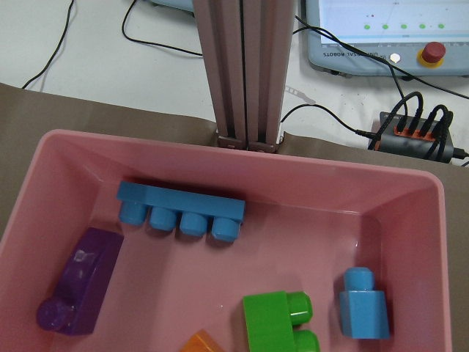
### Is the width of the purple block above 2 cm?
Yep.

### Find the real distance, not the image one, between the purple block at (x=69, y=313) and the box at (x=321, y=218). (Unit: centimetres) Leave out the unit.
24.8

